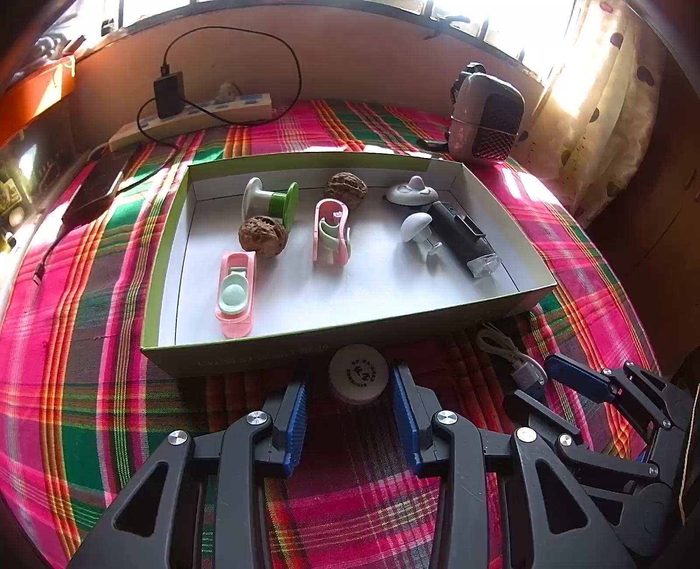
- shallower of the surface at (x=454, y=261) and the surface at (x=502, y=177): the surface at (x=454, y=261)
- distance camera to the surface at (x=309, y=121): 0.314 m
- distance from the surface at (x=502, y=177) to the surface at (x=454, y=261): 0.245 m
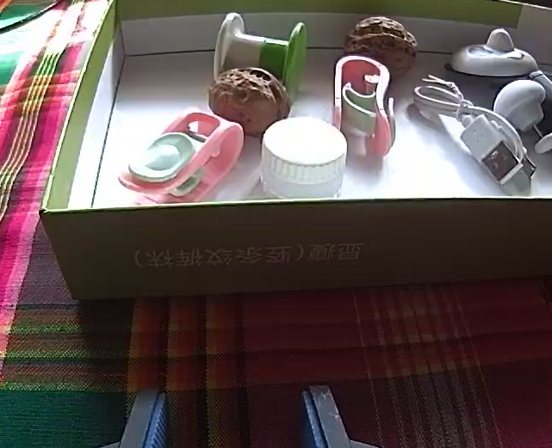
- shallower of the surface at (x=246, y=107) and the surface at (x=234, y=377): the surface at (x=234, y=377)
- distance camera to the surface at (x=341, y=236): 0.133 m
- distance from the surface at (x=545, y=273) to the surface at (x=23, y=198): 0.180 m
